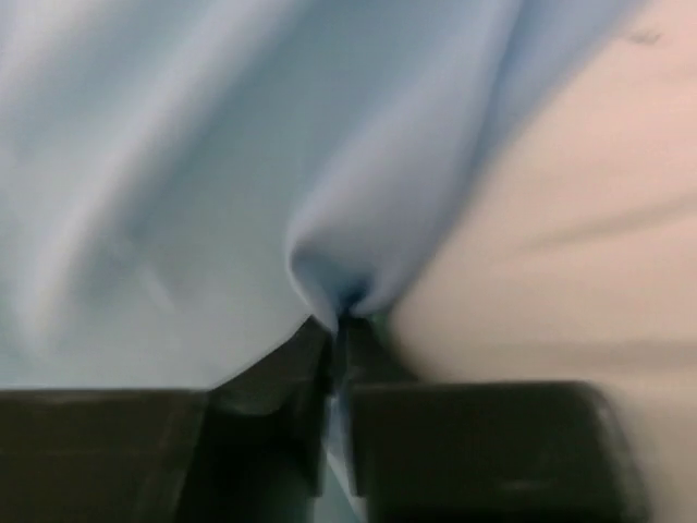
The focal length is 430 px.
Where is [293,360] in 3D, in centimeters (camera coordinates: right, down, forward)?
(-1.3, 2.0, 9.4)

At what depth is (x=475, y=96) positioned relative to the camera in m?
0.138

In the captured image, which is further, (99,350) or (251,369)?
(99,350)

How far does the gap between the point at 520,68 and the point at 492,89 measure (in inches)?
0.43

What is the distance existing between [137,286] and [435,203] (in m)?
0.125

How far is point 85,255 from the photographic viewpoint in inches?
6.90

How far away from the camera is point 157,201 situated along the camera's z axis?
0.171 meters

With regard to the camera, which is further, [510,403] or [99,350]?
[99,350]

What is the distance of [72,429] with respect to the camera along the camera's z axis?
32mm

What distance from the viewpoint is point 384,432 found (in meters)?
0.032

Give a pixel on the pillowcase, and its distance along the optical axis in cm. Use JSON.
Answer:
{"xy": [359, 218], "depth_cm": 14.3}

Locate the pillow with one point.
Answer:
(566, 218)

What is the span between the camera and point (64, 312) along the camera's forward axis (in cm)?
17.9

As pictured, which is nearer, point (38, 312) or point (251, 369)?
point (251, 369)

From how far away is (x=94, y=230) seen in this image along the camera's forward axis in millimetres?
174

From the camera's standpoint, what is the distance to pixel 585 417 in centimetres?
3.2

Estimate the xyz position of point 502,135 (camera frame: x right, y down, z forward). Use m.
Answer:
(0.049, -0.043, 0.138)

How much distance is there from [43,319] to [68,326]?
1.1 cm
